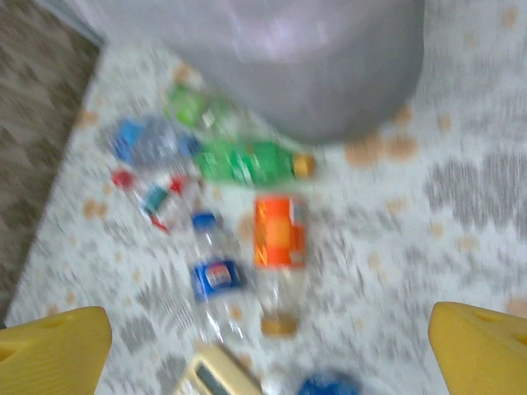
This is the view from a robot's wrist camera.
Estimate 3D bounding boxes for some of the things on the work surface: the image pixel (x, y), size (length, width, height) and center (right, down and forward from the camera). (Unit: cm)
1. bottle with orange label: [279, 244], [14.6, 5.0, 6.2], [2.2, 7.6, 35.8] cm
2. bottle with blue label: [217, 284], [15.3, 10.0, 6.0], [-7.1, 9.9, 40.4] cm
3. green plastic bottle: [254, 163], [16.6, 5.3, 6.2], [-1.3, -3.9, 41.0] cm

